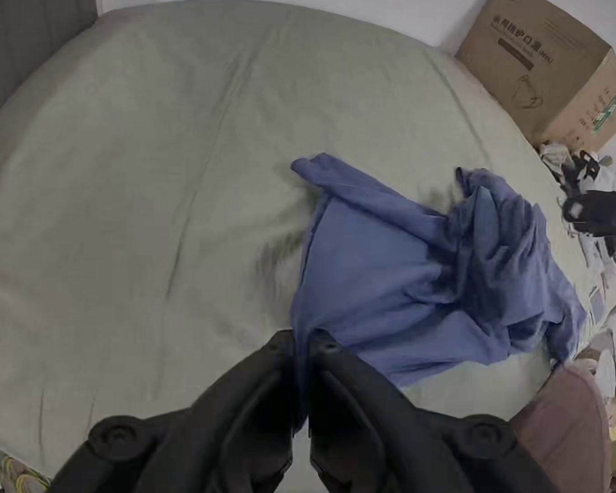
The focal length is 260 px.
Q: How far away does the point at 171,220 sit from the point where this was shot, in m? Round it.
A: About 0.22m from the camera.
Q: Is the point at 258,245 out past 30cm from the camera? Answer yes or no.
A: no
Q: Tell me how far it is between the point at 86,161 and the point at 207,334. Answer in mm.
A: Approximately 252mm.
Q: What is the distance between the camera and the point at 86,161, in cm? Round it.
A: Maybe 22cm.
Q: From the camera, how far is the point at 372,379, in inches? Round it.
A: Roughly 3in.
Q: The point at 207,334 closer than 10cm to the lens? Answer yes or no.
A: no
